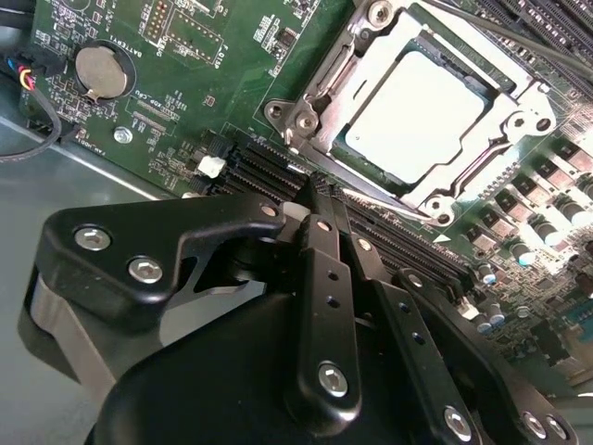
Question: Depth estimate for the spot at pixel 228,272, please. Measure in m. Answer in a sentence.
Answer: Measured from the camera, the spot at pixel 228,272 is 0.107 m away.

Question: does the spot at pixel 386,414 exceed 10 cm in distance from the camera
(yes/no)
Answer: no

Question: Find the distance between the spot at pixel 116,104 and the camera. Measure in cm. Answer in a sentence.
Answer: The range from the camera to the spot at pixel 116,104 is 15.6 cm.

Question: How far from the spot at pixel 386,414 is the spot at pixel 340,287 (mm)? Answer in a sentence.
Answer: The spot at pixel 386,414 lies at a distance from the spot at pixel 340,287 of about 29 mm.

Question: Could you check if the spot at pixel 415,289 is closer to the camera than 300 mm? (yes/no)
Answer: yes

